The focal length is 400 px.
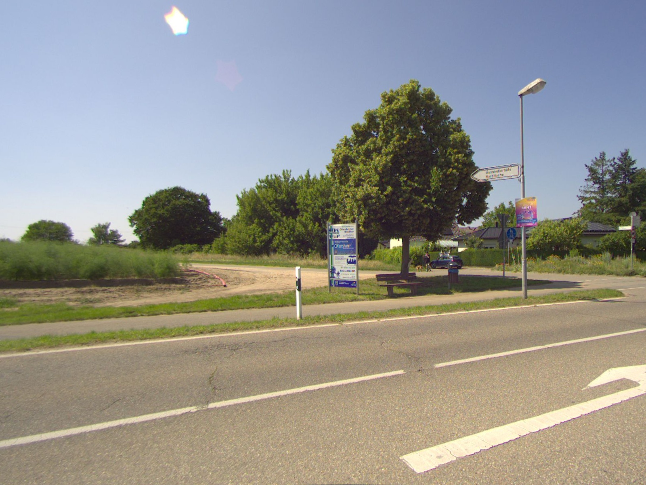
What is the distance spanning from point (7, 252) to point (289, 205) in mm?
40800

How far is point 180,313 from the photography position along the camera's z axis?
427 inches

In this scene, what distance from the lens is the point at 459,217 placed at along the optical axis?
829 inches

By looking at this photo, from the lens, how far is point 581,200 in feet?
249

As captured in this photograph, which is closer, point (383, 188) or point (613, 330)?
point (613, 330)

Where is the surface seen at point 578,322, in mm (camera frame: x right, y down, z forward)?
(5134, 1534, 7636)

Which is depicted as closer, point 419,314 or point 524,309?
point 419,314

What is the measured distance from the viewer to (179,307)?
38.6 feet

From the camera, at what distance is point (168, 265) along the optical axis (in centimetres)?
1892

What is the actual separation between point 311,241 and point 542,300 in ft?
135

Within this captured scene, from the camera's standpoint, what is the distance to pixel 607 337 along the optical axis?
20.7 ft

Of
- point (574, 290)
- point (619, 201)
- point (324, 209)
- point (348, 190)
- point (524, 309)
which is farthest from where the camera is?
point (619, 201)

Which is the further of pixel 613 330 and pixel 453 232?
pixel 453 232

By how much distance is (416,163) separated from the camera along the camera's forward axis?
1866 centimetres

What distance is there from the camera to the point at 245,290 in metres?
15.6

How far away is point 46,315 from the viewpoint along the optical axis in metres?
10.4

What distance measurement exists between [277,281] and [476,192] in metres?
11.1

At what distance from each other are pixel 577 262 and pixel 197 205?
67.8 metres

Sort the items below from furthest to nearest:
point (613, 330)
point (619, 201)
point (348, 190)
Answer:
1. point (619, 201)
2. point (348, 190)
3. point (613, 330)

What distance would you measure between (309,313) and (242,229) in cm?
4952

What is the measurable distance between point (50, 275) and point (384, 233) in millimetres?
14838

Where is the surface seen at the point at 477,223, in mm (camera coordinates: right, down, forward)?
(27846, -3246, 69737)

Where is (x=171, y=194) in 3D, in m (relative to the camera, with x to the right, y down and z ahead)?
(-28.70, -8.74, 78.08)
